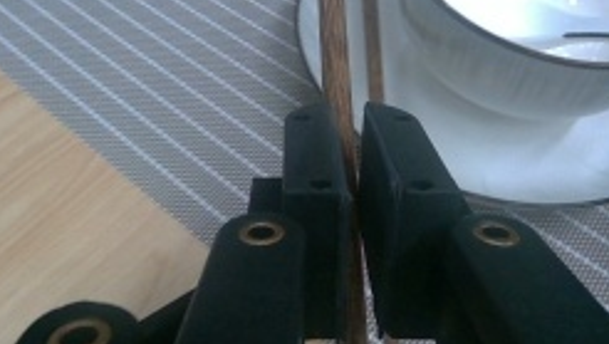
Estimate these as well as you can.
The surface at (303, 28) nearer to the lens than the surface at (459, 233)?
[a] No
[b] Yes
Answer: [a]
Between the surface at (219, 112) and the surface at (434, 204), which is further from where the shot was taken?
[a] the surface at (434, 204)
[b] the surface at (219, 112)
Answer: [b]
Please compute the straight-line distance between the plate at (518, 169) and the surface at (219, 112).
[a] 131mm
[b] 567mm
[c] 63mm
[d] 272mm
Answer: [a]
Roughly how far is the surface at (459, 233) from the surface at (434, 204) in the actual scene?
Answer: 6mm
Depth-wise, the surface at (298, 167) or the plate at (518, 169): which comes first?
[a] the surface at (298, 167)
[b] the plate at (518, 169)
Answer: [a]
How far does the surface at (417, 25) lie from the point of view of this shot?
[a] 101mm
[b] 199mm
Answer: [b]
